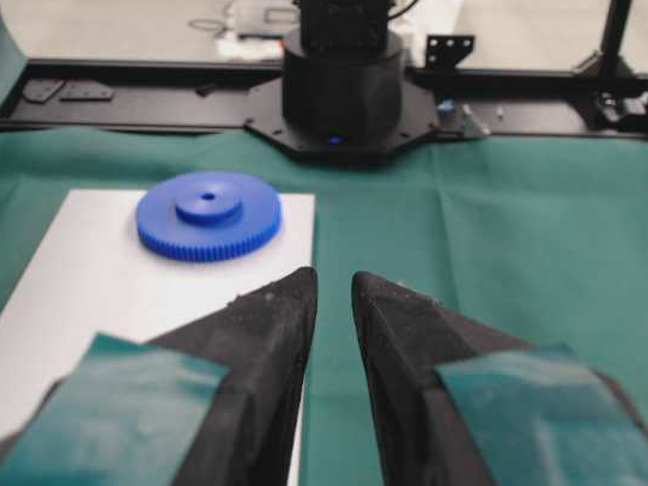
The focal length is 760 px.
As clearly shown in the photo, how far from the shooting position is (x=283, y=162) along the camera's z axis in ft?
2.320

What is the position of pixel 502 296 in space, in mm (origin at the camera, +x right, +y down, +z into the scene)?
(127, 38, 544)

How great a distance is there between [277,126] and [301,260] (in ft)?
0.692

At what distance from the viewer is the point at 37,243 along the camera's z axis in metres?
0.588

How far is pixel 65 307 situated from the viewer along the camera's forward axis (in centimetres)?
52.2

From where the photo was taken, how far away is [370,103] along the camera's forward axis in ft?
2.330

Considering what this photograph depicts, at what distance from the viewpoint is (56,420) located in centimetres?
7.5

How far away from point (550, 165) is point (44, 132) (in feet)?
1.569

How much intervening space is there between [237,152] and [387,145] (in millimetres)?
140

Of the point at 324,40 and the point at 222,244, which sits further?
the point at 324,40

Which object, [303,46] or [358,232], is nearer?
[358,232]

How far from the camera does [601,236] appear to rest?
2.013 feet

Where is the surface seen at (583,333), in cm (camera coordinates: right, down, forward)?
(17.5, 6.1, 51.3)

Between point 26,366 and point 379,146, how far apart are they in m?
0.372

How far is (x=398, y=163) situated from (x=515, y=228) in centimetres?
13.9

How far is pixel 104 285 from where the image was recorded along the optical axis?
21.41 inches

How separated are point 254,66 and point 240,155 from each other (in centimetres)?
20.4

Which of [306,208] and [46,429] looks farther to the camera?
[306,208]

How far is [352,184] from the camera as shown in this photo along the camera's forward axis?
676 mm

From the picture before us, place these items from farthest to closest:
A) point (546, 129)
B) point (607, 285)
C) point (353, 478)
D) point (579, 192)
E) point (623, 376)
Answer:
1. point (546, 129)
2. point (579, 192)
3. point (607, 285)
4. point (623, 376)
5. point (353, 478)

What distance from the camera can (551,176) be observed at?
2.267ft

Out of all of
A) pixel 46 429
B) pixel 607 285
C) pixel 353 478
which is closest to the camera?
pixel 46 429

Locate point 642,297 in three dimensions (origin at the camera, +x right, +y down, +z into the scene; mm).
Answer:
(229, 39, 547)
